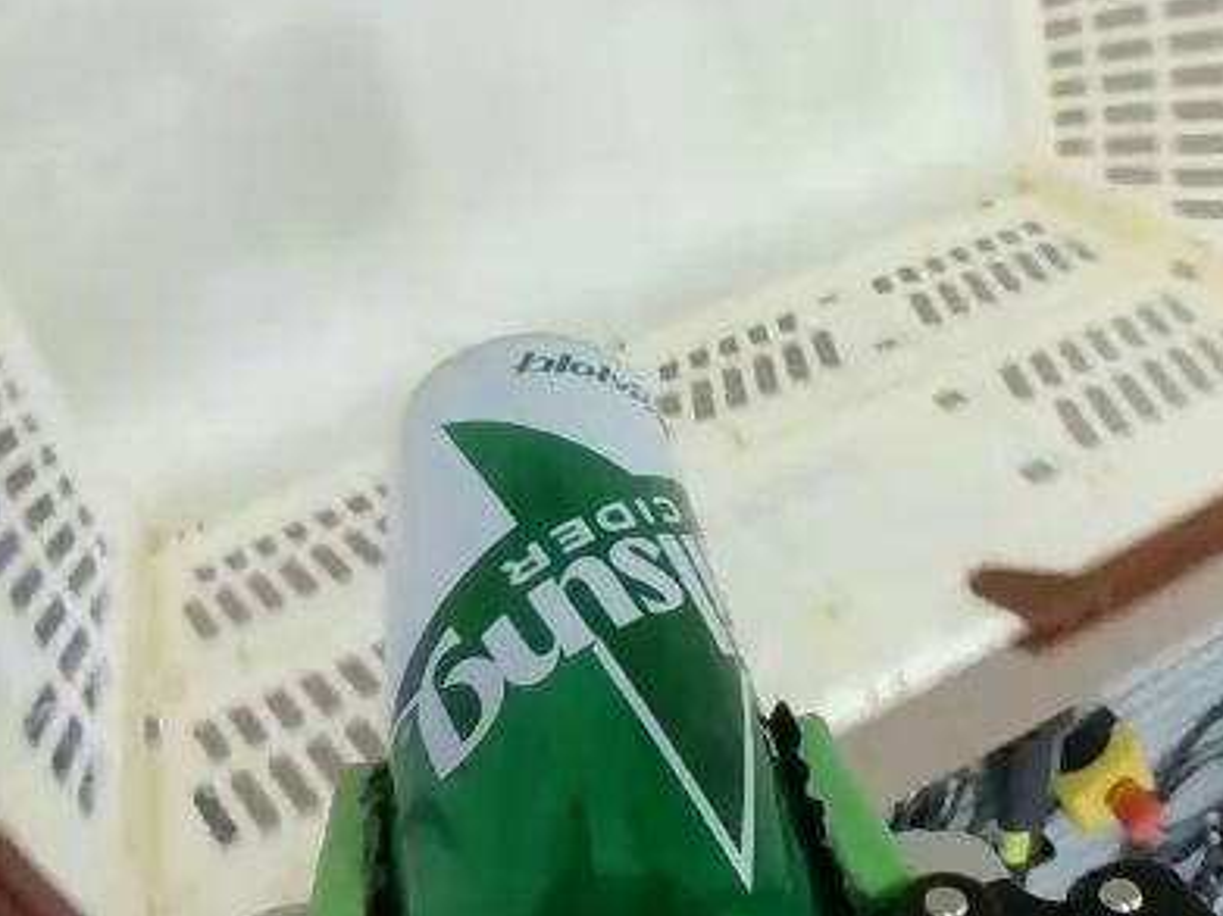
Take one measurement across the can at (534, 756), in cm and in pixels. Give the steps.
Real size ≈ 4.5 cm
Opposite edges: (393, 773), (760, 730)
Apparent size = √((760 − 393)² + (773 − 730)²) = 370 px
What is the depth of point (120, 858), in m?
0.240
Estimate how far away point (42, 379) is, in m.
0.328
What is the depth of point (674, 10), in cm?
35.1
